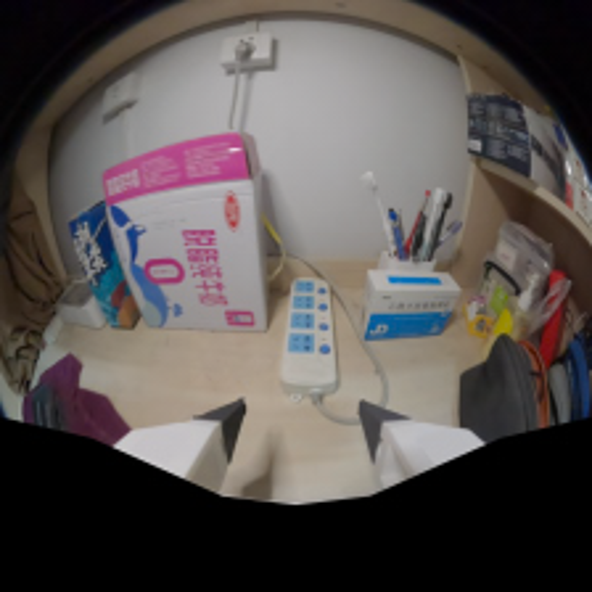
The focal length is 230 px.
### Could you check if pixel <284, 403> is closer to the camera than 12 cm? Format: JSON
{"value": false}

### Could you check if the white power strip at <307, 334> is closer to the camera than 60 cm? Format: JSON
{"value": true}

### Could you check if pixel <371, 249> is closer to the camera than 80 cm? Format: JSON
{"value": true}

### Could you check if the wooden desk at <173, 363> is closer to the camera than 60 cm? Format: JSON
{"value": true}

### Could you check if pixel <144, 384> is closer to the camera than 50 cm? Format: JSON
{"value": true}

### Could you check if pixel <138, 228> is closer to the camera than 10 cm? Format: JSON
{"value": false}

